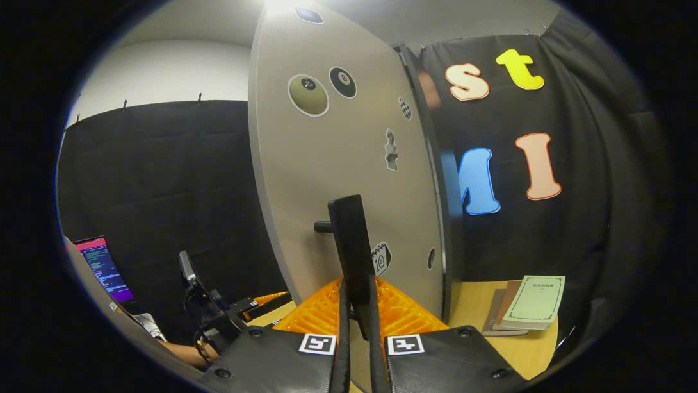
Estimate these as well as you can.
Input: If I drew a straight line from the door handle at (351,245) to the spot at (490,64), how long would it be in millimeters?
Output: Approx. 1091 millimetres
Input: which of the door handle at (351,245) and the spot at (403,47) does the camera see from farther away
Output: The spot at (403,47)
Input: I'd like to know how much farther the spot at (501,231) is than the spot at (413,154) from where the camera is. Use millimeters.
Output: Approx. 340 millimetres
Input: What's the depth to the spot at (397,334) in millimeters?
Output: Approx. 75 millimetres
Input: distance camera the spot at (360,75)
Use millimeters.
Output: Approx. 232 millimetres
